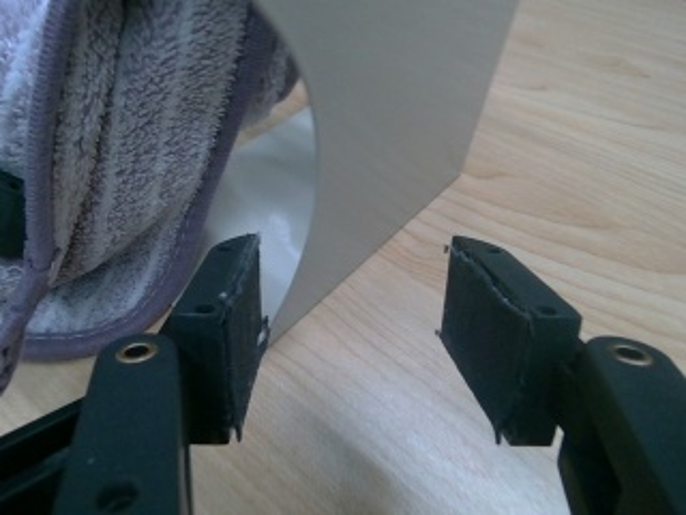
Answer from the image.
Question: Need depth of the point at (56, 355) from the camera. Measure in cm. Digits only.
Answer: 13.9

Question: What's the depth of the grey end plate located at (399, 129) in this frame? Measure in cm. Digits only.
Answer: 14.5

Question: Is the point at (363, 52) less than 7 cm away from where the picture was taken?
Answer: Nope.

